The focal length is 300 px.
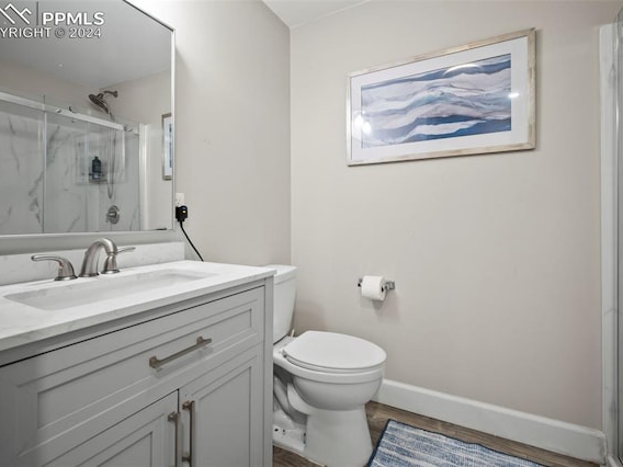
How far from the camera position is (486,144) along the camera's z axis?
1478 millimetres

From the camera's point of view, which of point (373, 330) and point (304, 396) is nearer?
point (304, 396)

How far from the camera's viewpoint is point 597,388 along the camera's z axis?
4.29 feet

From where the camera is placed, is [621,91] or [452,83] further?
[452,83]

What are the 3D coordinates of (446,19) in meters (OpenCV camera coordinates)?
(0.72, -1.13, 1.57)

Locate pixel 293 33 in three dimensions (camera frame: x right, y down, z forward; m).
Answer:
(-0.12, -1.36, 2.06)

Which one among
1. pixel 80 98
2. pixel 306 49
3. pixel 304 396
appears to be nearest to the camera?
pixel 80 98

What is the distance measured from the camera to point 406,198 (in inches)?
66.7

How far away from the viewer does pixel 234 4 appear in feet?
5.28

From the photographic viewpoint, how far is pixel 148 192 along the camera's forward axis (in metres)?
1.26

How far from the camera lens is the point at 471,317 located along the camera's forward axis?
5.09 feet

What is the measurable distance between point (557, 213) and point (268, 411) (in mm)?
1517

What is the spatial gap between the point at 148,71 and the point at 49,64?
32 cm

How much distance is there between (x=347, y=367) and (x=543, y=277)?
40.3 inches

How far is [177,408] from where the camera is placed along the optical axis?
0.77m

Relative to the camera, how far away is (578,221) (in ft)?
4.36

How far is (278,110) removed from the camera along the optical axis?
6.40ft

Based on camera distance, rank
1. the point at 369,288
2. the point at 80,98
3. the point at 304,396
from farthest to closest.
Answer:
the point at 369,288 > the point at 304,396 > the point at 80,98

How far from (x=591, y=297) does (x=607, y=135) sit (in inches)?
27.7

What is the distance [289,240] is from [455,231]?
104 cm

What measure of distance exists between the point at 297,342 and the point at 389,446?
64cm

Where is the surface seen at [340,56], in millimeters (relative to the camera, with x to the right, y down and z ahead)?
(185, -1108, 1884)

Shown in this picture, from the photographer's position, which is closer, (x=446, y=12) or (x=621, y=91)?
(x=621, y=91)
